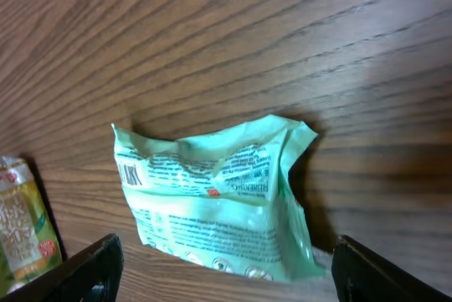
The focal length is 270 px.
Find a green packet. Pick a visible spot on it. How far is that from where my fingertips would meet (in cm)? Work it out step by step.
Where the fingertips would meet: at (225, 249), depth ~ 9.5 cm
Green packet: at (216, 208), depth ~ 12.5 cm
Ahead = object depth - fingertip depth = 12.5 - 9.5 = 3.0 cm
Right of the fingertips ~ -0.4 cm
Down from the fingertips ~ -0.8 cm
Total distance = sqrt(ahead**2 + right**2 + down**2) = sqrt(3.0**2 + (-0.4)**2 + (-0.8)**2) = 3.1 cm
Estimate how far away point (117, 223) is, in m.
0.221
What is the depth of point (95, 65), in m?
0.190
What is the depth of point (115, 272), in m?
0.090
